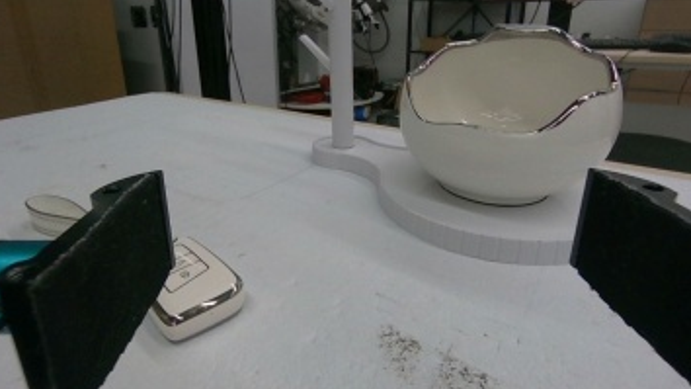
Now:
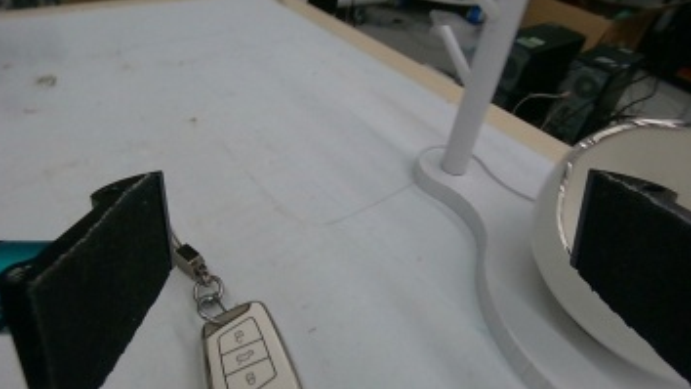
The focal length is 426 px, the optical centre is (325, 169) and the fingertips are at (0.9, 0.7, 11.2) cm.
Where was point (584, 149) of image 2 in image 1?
[422, 70]
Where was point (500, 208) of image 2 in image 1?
[386, 156]
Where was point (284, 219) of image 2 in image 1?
[201, 202]
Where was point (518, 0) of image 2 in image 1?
out of view
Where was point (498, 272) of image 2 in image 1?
[394, 184]
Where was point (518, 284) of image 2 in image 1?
[412, 188]
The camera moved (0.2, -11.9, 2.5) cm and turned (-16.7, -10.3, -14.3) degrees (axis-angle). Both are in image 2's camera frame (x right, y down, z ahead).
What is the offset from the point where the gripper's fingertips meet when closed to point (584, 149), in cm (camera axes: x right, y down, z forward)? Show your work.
Match in image 1: (422, 70)
Lens distortion: small
With the camera's turn undone = (422, 70) rotated by (16.7, 10.3, 14.3) degrees = (567, -42)
Disparity in y = -42 - 149 = -191 px
Pixels from centre = -42 - 169 = -211 px
Depth = (focal length * move down - pixels from centre * move ahead) / disparity = (426 * (-11.9) - (-211) * 2.5) / (-191) = (-5069.4 - (-527.5)) / (-191) = -4541.9 / (-191) = 23.8 cm
Right of the camera = (x - centre x) * depth / focal length = (584 - 325) * 23.8 / 426 = 14.5 cm
Down from the camera = (y - centre y) * depth / focal length = (149 - 169) * 23.8 / 426 = -1.1 cm
From the fingertips = (right, down, depth) - fingertips = (14.5, -1.1, 23.8) - (0.9, 0.7, 11.2) = (13.6, -1.8, 12.6) cm
Between the fingers? no
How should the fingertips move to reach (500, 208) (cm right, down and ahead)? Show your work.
Match in image 1: (386, 156)
Lens distortion: small
With the camera's turn undone = (386, 156) rotated by (16.7, 10.3, 14.3) degrees = (490, 52)
Disparity in y = 52 - 208 = -156 px
Pixels from centre = 52 - 169 = -117 px
Depth = (focal length * move down - pixels from centre * move ahead) / disparity = (426 * (-11.9) - (-117) * 2.5) / (-156) = (-5069.4 - (-292.5)) / (-156) = -4776.9 / (-156) = 30.6 cm
Right of the camera = (x - centre x) * depth / focal length = (500 - 325) * 30.6 / 426 = 12.6 cm
Down from the camera = (y - centre y) * depth / focal length = (208 - 169) * 30.6 / 426 = 2.8 cm
From the fingertips = (right, down, depth) - fingertips = (12.6, 2.8, 30.6) - (0.9, 0.7, 11.2) = (11.7, 2.1, 19.4) cm
Between the fingers? no
